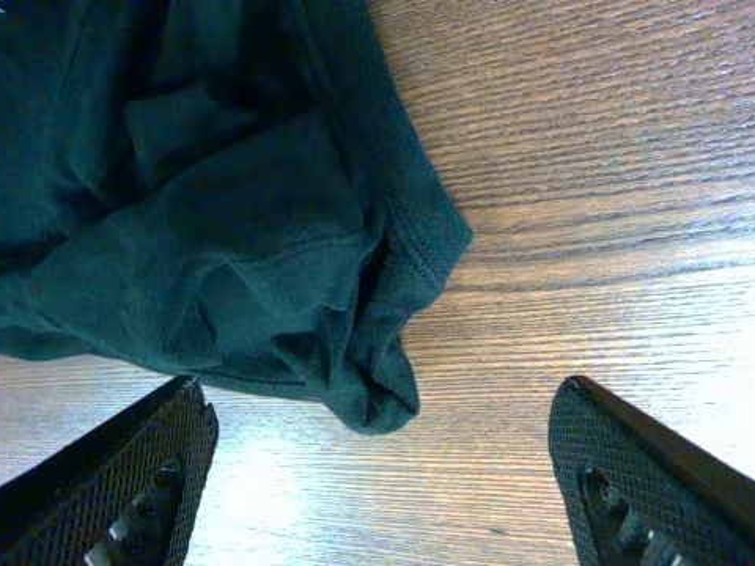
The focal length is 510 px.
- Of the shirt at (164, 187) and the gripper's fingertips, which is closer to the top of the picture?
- The shirt at (164, 187) is closer to the top edge than the gripper's fingertips.
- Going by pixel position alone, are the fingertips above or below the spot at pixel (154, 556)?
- The fingertips appear above the spot at pixel (154, 556) in the picture.
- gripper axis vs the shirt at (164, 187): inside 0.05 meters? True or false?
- False
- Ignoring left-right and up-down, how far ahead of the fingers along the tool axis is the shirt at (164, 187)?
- It's 0.11 meters.
